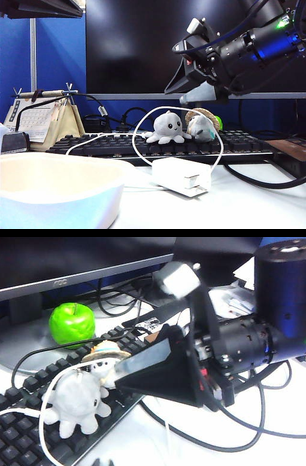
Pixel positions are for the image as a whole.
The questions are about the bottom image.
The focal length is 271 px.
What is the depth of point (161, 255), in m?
0.59
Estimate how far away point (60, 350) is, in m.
0.50
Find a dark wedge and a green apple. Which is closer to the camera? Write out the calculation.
Dark wedge: pixel (120, 379), depth: about 28.4 cm
Green apple: pixel (72, 323), depth: about 45.8 cm
Depths: 28.4 < 45.8
Answer: dark wedge
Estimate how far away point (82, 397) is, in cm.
32.2
